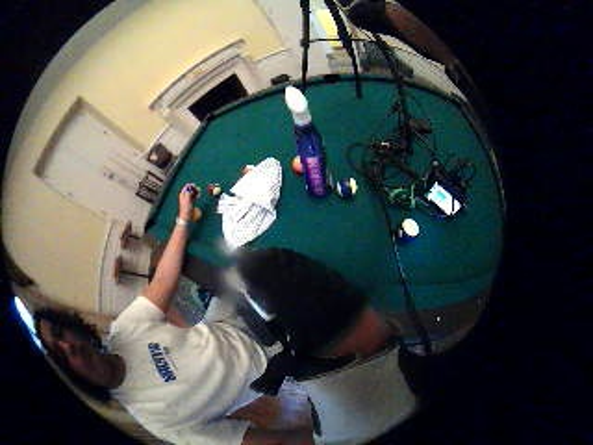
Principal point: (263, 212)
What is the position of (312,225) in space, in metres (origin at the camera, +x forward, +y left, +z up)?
(0.396, -0.142, -0.036)

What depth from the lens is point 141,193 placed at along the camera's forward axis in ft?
7.098

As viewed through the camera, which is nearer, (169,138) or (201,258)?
(201,258)

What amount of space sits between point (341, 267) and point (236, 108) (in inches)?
54.95

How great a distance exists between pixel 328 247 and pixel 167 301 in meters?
0.506

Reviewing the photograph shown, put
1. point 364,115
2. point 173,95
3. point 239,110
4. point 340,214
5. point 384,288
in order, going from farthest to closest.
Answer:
1. point 173,95
2. point 239,110
3. point 364,115
4. point 340,214
5. point 384,288

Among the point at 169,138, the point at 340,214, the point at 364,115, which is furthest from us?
the point at 169,138

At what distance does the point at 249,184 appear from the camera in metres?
0.511

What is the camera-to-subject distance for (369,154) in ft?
1.288

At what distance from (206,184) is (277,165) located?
42.5 centimetres

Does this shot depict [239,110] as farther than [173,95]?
No

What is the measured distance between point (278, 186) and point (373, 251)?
0.340 metres

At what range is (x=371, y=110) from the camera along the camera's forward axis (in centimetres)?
45.6

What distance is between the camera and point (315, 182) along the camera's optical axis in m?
0.340

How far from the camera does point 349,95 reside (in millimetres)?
562

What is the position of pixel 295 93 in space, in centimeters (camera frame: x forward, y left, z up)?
(20.1, -5.8, 21.1)

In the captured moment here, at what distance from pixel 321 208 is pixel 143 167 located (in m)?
3.209

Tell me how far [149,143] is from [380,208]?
3.353 meters

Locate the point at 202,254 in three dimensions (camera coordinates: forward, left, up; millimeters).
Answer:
(475, 213, -151)

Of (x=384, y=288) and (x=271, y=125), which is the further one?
(x=271, y=125)

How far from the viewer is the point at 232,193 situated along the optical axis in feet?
1.965

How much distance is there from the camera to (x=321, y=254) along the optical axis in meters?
0.351

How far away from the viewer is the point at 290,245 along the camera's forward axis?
402mm
